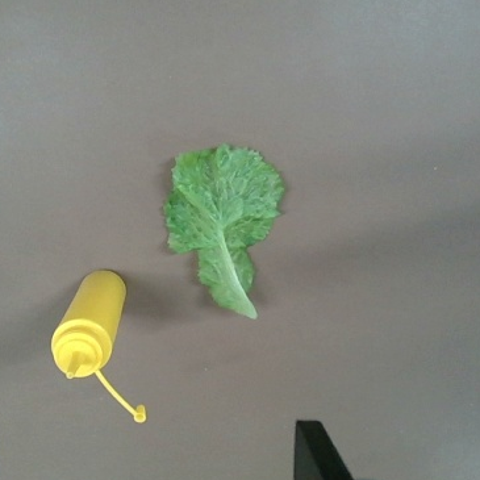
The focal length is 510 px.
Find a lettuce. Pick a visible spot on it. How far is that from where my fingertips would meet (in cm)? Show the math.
Where the fingertips would meet: pixel (149, 432), depth: about 16.4 cm
Lettuce: pixel (220, 213), depth: about 49.1 cm
Ahead = object depth - fingertip depth = 49.1 - 16.4 = 32.7 cm
Right of the fingertips: about 4.6 cm
Down from the fingertips: about -9.2 cm
Straight-line distance = sqrt(ahead^2 + right^2 + down^2) = sqrt(32.7^2 + 4.6^2 + (-9.2)^2) = 34.3 cm
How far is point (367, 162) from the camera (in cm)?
50.5
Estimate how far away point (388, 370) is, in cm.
56.8
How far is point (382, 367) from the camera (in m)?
0.567
